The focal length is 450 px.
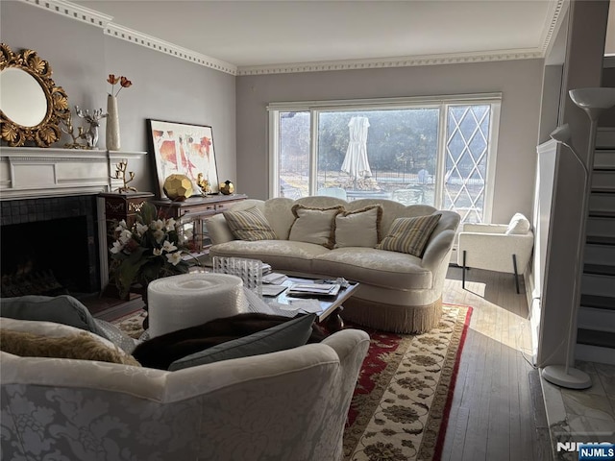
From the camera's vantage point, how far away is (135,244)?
2330mm

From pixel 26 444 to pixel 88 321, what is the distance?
0.47 metres

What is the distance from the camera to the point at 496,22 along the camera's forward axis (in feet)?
13.4

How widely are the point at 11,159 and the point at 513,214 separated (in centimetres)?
502

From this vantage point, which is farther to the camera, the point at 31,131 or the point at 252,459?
the point at 31,131

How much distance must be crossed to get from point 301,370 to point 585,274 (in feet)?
8.84

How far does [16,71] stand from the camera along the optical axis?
11.3 feet

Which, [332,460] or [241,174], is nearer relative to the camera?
[332,460]

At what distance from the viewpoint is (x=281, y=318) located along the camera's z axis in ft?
4.69

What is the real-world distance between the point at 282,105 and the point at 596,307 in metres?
4.57

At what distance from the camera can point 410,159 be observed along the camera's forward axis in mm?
5734

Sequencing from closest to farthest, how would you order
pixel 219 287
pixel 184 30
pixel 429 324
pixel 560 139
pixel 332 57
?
pixel 219 287, pixel 560 139, pixel 429 324, pixel 184 30, pixel 332 57

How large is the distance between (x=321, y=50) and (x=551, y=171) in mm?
3112

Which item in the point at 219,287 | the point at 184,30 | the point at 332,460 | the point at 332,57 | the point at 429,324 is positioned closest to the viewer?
the point at 332,460

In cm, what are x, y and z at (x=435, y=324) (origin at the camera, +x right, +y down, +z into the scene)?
(98, 72, 346)

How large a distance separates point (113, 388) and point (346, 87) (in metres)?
5.55

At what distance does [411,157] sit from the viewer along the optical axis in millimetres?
5730

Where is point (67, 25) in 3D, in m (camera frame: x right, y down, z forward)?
(-2.03, -1.73, 3.82)

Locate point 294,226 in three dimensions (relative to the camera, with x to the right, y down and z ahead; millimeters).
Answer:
(-124, -41, 4324)

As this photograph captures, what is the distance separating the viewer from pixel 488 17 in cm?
396

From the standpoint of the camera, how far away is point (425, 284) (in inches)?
129

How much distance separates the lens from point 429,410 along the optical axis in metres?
2.30

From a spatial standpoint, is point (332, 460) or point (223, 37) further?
point (223, 37)
